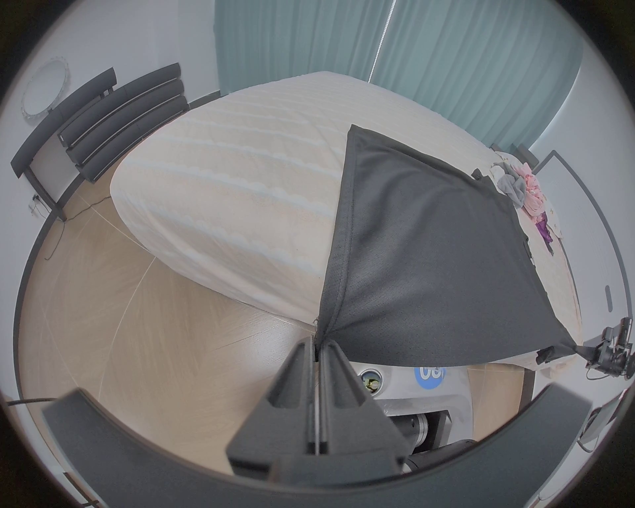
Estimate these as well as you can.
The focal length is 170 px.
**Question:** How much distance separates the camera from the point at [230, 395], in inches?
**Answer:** 15.6 in

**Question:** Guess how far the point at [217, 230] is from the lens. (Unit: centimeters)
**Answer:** 19.5 cm

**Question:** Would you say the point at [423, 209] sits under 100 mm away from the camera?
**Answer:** No

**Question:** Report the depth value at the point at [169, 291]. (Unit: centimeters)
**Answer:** 49.4 cm

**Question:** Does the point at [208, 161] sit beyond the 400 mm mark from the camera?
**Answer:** No

